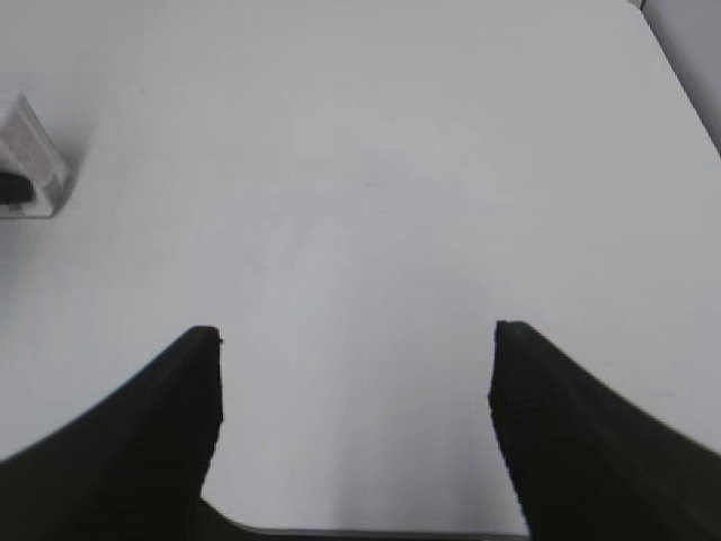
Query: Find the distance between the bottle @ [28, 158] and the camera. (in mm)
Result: The bottle @ [28, 158] sits about 426 mm away.
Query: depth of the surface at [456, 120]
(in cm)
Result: I'd say 54.6 cm.
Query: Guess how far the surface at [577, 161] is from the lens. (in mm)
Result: It's roughly 506 mm from the lens.
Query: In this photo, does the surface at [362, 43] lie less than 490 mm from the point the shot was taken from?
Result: no
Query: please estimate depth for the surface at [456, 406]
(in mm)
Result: Close to 367 mm.
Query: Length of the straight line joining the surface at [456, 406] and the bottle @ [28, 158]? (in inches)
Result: 14.4 in or so.
